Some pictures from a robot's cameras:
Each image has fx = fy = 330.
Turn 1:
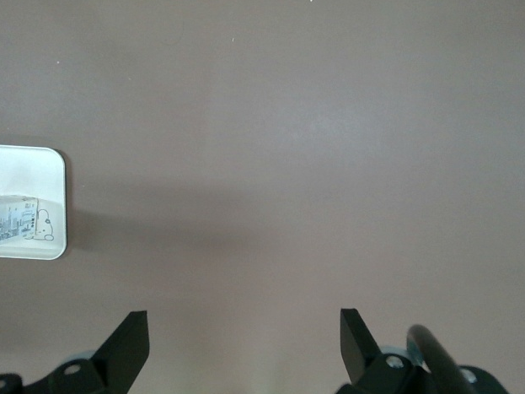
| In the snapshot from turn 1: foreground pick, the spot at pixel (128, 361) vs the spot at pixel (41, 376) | the spot at pixel (128, 361) |
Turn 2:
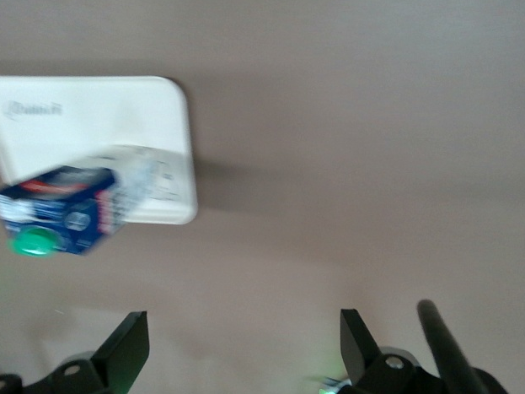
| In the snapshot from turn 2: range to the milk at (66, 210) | 296 mm |
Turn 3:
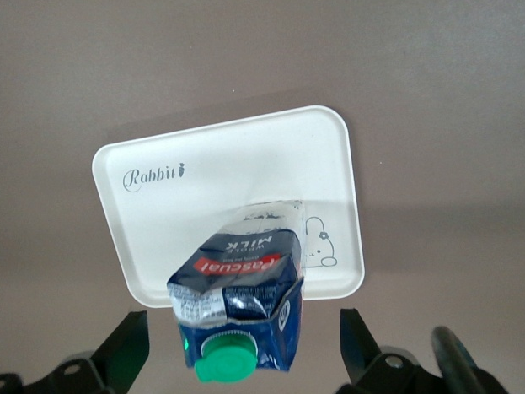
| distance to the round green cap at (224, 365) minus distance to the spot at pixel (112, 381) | 55 mm |
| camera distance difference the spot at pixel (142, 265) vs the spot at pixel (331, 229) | 63 mm |
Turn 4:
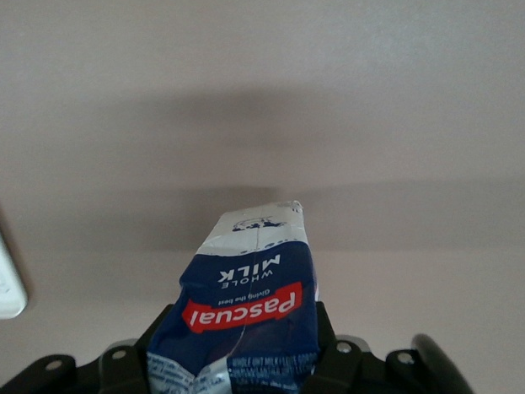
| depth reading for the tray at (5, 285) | 464 mm |
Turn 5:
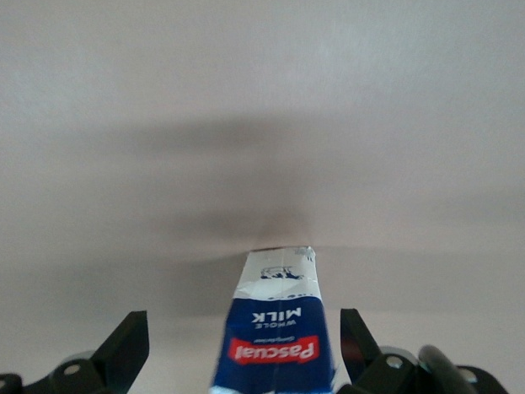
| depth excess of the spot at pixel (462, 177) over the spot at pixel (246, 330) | 94 mm |
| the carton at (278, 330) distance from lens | 225 mm |
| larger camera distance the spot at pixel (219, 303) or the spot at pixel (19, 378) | the spot at pixel (219, 303) |
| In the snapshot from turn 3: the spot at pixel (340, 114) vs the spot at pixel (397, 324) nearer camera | the spot at pixel (340, 114) |
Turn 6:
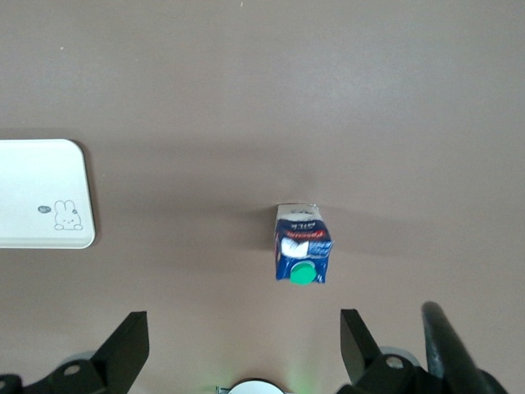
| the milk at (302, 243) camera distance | 429 mm |
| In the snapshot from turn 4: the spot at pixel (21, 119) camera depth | 378 mm |
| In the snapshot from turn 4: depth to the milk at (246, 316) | 137 mm |
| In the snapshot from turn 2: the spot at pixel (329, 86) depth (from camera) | 416 mm |
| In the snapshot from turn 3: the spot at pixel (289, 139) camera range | 349 mm |
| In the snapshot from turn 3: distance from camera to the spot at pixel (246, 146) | 361 mm |
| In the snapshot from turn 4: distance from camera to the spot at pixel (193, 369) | 114 mm |
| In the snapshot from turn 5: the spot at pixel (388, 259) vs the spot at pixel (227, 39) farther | the spot at pixel (388, 259) |
